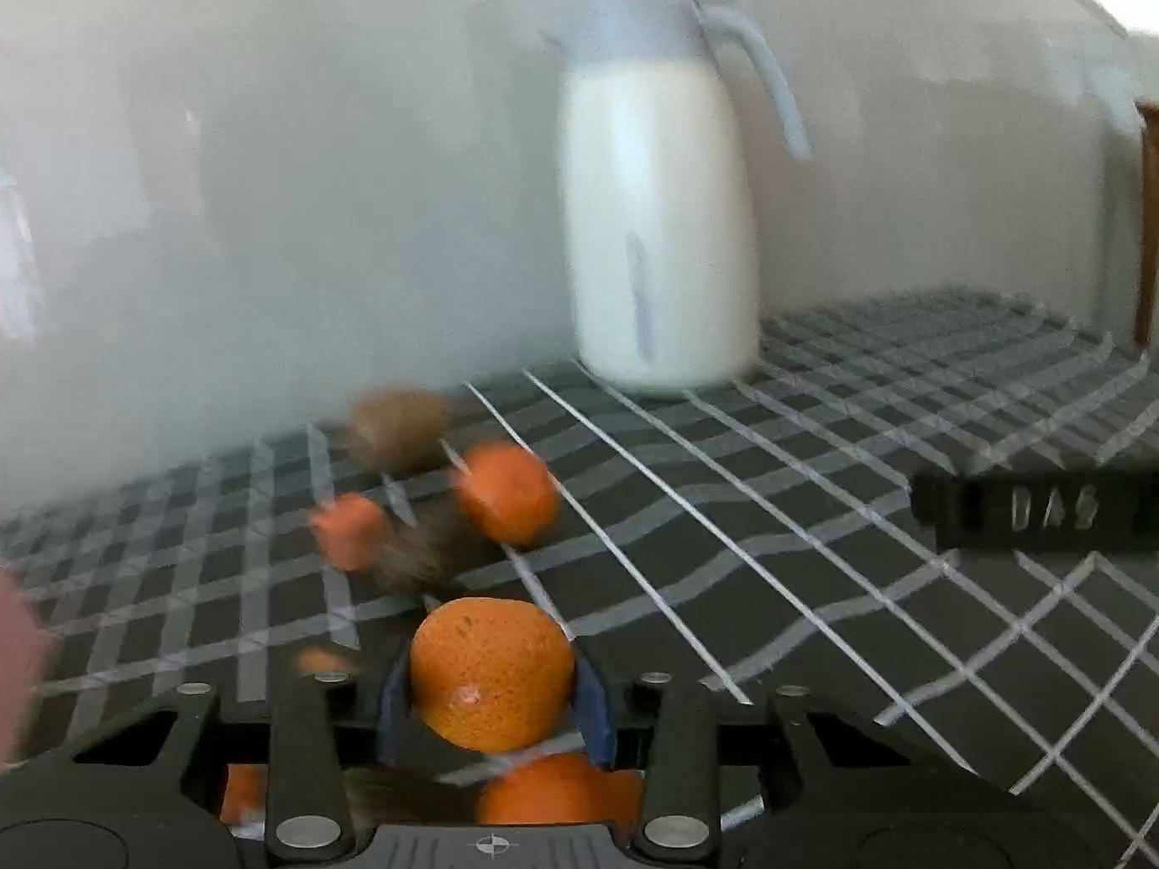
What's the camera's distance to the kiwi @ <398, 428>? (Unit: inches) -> about 13.0 inches
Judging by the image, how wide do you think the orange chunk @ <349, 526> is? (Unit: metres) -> about 0.035 metres
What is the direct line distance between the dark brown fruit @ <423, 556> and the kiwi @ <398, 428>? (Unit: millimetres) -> about 113 millimetres
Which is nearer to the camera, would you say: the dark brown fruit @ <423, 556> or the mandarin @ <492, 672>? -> the mandarin
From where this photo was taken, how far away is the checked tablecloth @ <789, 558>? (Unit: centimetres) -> about 23.1 centimetres
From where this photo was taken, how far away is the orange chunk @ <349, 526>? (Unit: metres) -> about 0.270 metres
